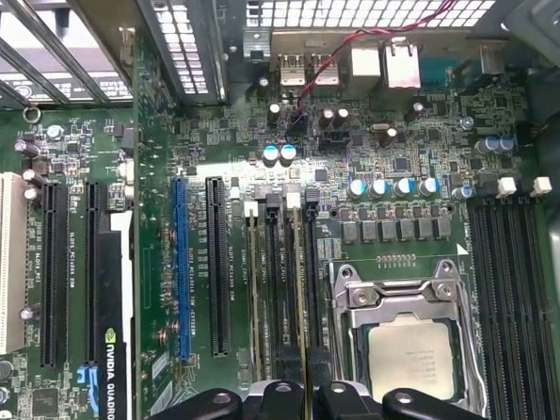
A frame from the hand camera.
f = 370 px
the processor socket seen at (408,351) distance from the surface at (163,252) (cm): 13.1
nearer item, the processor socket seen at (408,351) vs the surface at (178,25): surface at (178,25)
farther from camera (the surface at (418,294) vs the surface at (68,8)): surface at (68,8)
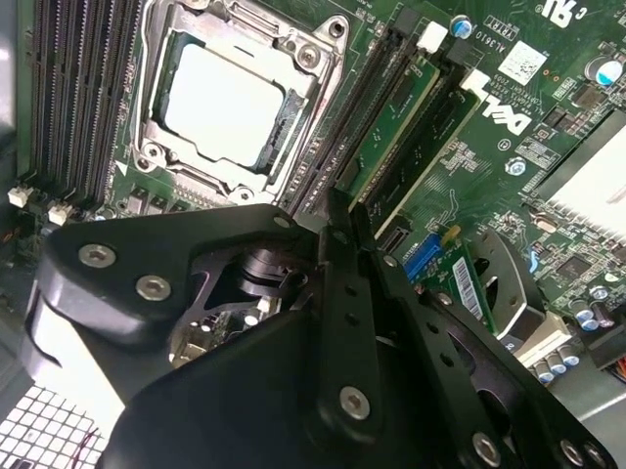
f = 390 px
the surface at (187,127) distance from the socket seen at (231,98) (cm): 2.5
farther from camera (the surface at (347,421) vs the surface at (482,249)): surface at (482,249)
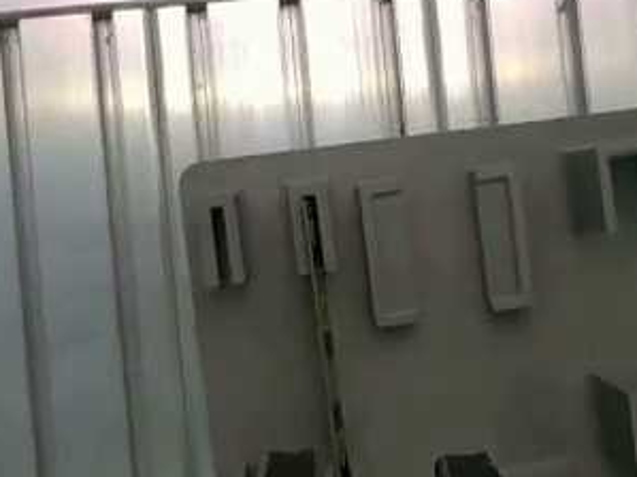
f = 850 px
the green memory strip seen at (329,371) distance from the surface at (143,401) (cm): 8.0
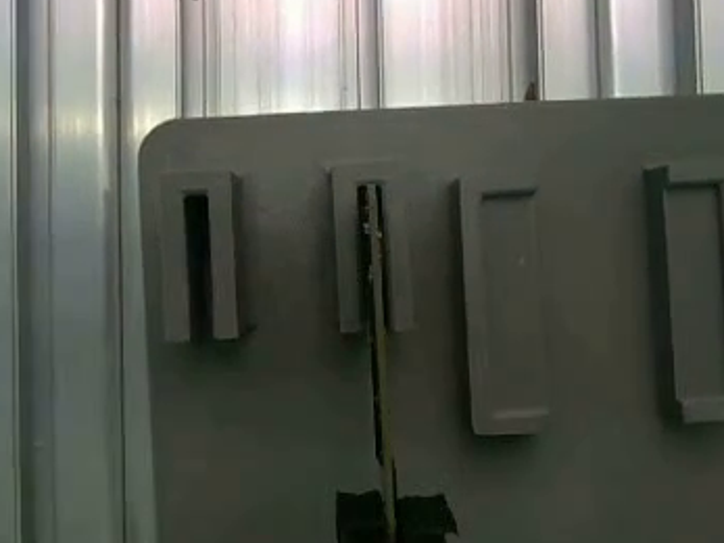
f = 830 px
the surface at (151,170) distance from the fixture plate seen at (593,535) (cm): 13.4
